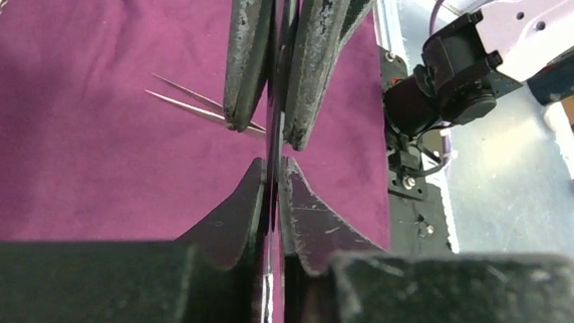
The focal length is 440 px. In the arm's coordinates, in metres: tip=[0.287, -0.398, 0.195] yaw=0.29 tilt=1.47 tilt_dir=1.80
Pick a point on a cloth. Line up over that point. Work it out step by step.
Cloth: at (66, 160)
Going straight down, the gripper lands at: (127, 271)
Offset right in the image ≈ -0.053 m
Offset up in the image ≈ 0.062 m
Image right, in the arm's axes = (cos(yaw), sin(yaw)) = (cos(0.29), sin(0.29)) = (0.958, 0.286)
Image up, in the arm's axes = (-sin(yaw), cos(yaw)) = (-0.286, 0.958)
Move = offset right * image right + offset up * image up = -0.053 * (0.958, 0.286) + 0.062 * (-0.286, 0.958) = (-0.069, 0.044) m
Target = tip + move = (0.287, -0.398) + (-0.069, 0.044) = (0.218, -0.354) m
Distance to move = sqrt((-0.069)^2 + 0.044^2) = 0.082 m
Already lined up (within 0.02 m)? 0.082 >= 0.02, so no
